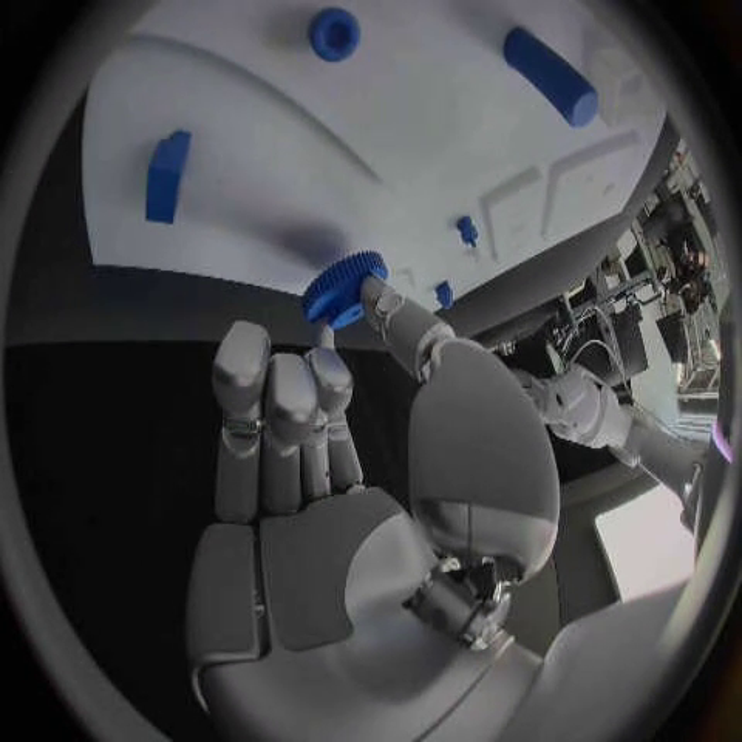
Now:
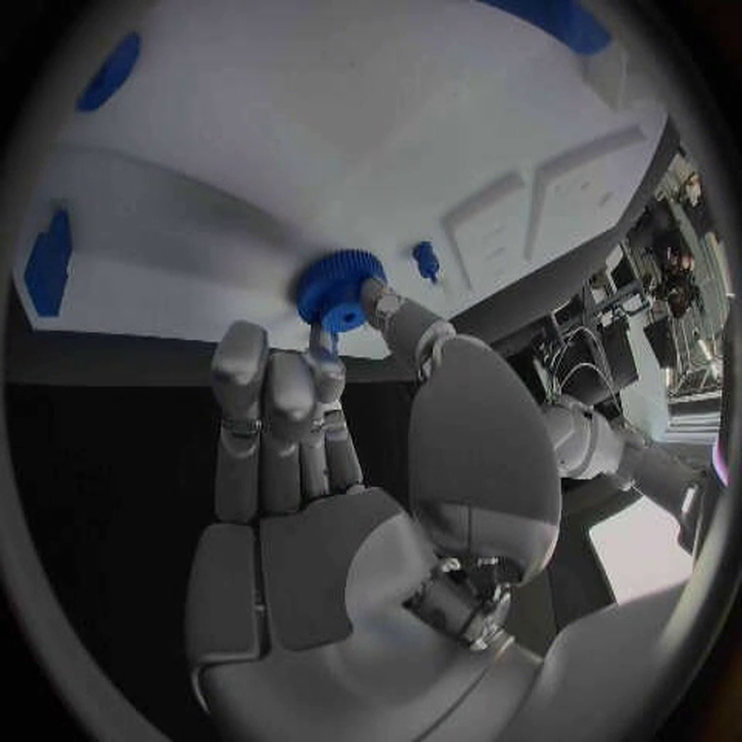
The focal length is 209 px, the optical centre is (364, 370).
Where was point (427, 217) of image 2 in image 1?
[466, 197]
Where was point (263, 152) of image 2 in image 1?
[386, 139]
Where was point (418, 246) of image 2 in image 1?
[460, 219]
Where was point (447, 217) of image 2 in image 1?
[484, 197]
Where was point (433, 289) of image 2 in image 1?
[467, 258]
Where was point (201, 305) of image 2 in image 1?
[286, 253]
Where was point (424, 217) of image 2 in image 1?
[468, 197]
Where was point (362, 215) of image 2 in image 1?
[427, 192]
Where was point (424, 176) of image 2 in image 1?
[472, 169]
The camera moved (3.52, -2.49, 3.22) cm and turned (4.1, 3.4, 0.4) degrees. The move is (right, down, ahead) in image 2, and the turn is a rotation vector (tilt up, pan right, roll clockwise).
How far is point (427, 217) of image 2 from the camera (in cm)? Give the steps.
Match in image 1: (466, 197)
Lens distortion: too large to triangulate
Depth ≈ 10.3 cm
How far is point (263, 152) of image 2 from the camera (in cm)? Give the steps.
Match in image 1: (386, 139)
Lens distortion: too large to triangulate
Depth ≈ 4.5 cm
